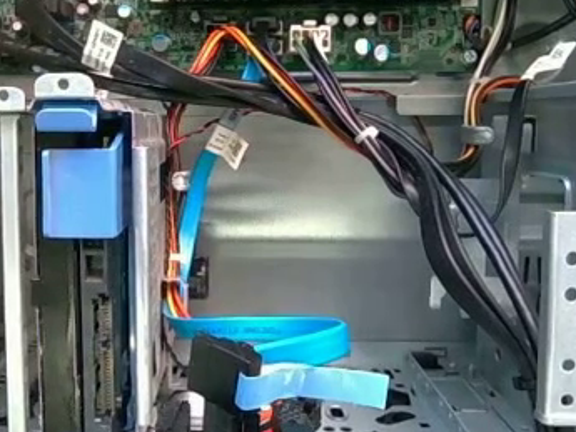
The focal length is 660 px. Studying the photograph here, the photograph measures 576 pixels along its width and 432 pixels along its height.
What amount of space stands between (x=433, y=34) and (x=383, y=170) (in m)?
0.093

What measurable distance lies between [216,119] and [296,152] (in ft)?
0.169

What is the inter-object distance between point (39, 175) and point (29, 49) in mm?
121

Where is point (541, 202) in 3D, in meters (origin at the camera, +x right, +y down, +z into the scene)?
(0.098, -0.006, 0.272)

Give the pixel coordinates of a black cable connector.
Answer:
(226,406)

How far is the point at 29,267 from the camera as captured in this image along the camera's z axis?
194mm

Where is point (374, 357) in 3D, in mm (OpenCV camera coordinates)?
(44, 73, 359)

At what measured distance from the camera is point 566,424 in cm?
20.0

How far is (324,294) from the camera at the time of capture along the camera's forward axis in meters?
0.360

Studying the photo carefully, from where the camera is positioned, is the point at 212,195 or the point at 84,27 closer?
the point at 84,27

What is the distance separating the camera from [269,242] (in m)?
0.354

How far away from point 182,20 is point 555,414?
226 mm

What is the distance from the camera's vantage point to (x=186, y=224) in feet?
0.930

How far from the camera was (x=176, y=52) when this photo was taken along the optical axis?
0.316 metres

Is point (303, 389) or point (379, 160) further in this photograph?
point (379, 160)

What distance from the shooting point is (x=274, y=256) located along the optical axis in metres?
0.355

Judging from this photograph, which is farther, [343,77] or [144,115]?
[343,77]

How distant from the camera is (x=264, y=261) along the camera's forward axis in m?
0.354
